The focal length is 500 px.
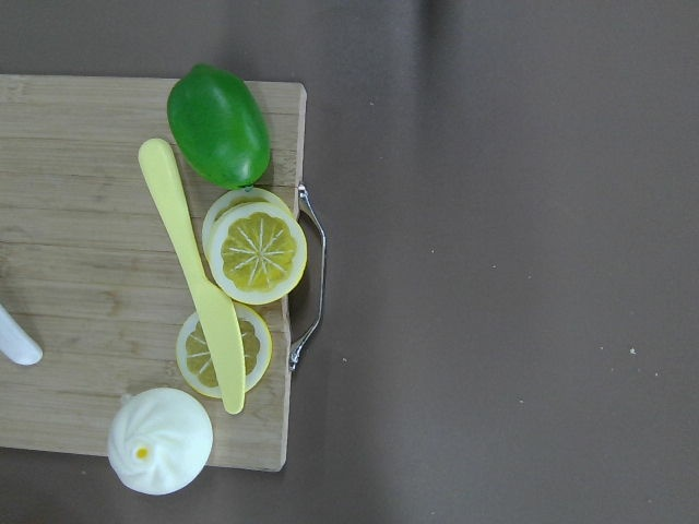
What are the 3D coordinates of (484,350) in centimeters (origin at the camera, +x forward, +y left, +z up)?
(31.5, -8.3, -5.7)

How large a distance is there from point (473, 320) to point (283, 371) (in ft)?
0.401

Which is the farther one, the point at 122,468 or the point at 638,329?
the point at 638,329

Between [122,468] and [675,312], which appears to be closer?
[122,468]

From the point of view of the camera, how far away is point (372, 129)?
1.060 feet

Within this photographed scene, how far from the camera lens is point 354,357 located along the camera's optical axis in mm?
320

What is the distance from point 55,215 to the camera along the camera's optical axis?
32.6 centimetres

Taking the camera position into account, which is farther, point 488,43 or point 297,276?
point 488,43

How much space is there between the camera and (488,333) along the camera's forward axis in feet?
1.035

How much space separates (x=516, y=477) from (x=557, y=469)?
0.026 m

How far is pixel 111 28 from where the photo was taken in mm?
336

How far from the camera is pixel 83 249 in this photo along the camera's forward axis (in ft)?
1.063

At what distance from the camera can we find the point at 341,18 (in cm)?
32.7

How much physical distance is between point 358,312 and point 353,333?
0.014 m

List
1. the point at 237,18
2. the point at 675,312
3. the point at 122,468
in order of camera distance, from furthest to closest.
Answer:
the point at 237,18, the point at 675,312, the point at 122,468

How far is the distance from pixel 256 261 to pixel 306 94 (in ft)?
0.373

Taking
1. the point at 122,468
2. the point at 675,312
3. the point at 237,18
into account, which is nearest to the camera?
the point at 122,468

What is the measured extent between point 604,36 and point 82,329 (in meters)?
0.378

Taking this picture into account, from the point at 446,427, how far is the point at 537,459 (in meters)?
0.059

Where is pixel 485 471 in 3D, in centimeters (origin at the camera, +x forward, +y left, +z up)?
(31.3, -8.3, -13.1)

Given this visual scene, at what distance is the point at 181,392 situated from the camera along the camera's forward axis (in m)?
0.303

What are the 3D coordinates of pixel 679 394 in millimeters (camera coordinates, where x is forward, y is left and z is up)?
(308, -201, -82)

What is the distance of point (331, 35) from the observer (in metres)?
0.327
